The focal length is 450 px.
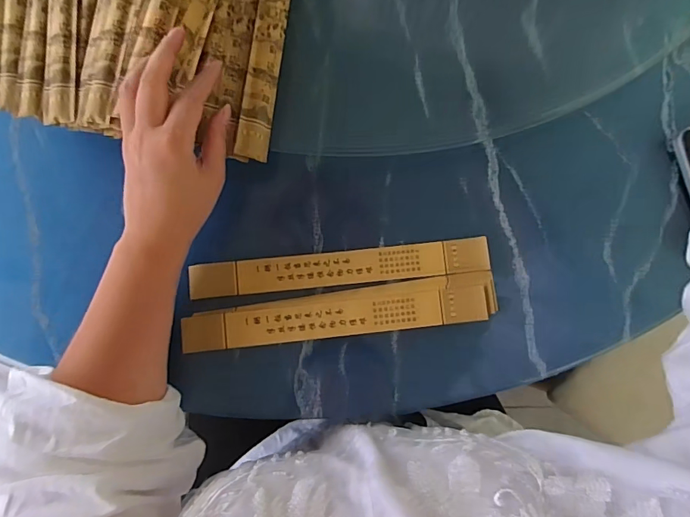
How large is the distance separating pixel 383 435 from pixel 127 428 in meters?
0.198

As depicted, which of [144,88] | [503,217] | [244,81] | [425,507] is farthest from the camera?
[503,217]

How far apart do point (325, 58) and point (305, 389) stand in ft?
1.030

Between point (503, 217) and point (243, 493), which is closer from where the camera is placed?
point (243, 493)

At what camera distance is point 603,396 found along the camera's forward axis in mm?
687

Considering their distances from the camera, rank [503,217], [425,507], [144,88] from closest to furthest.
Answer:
[425,507] < [144,88] < [503,217]

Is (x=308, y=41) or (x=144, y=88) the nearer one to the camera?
(x=144, y=88)

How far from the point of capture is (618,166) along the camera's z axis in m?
0.433

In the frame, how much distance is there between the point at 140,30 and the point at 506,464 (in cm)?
42.4

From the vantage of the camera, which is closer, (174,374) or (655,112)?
(174,374)

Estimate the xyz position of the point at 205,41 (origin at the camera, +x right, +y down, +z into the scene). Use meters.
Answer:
(-0.117, -0.181, 0.374)

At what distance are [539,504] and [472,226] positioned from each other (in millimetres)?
243

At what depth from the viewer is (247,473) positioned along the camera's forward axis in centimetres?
32.3

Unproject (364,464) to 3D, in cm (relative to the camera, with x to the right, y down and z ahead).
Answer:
(1.3, 14.8, 31.6)

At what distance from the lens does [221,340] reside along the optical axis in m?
0.383

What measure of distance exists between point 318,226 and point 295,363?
127 millimetres

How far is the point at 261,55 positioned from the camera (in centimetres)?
38.2

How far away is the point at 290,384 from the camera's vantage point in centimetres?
39.7

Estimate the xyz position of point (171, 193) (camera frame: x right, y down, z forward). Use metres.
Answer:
(-0.126, -0.047, 0.322)

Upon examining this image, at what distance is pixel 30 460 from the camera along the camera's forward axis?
301mm

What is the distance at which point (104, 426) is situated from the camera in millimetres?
316

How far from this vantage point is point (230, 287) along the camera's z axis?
15.71 inches

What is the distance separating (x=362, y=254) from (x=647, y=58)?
33.7cm
